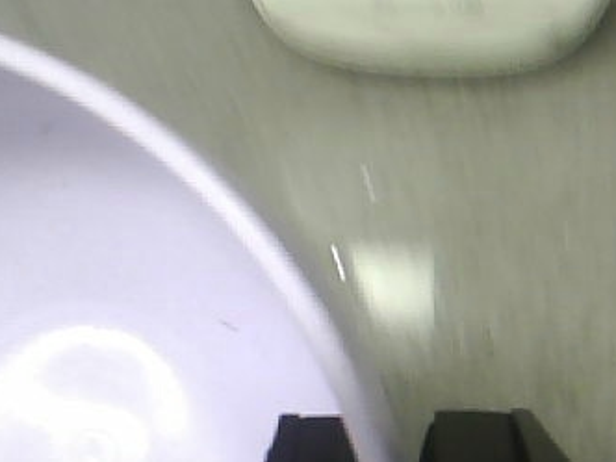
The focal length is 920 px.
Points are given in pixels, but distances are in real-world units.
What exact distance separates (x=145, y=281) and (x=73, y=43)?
32.5 cm

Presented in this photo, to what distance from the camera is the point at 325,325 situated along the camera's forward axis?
0.113 m

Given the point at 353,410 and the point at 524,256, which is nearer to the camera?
the point at 353,410

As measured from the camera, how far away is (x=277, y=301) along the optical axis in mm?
141

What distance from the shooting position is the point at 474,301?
36.0 cm

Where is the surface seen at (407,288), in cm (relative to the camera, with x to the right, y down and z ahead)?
(4.0, 2.3, 36.6)

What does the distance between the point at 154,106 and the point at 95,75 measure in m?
0.037

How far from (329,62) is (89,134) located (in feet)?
0.975

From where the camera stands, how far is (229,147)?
41.1 cm

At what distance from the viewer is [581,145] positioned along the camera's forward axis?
39.3 centimetres

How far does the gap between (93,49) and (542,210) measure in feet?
0.733

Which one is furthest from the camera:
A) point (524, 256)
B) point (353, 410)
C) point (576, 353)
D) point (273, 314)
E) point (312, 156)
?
point (312, 156)

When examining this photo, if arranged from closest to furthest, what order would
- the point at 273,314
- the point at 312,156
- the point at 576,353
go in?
the point at 273,314 → the point at 576,353 → the point at 312,156

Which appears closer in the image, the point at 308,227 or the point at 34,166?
the point at 34,166

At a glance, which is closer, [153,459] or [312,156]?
[153,459]

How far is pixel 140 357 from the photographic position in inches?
6.30

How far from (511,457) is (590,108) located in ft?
1.076

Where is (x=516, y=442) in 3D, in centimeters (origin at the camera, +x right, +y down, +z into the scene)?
(2.4, 2.4, 10.4)

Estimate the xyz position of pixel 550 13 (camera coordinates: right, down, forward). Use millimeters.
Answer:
(99, -90, 373)

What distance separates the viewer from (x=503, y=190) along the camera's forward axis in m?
0.385

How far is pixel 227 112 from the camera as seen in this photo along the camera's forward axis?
0.420 meters

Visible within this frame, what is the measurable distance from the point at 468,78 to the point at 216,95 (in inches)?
4.52

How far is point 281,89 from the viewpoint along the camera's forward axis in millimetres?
423
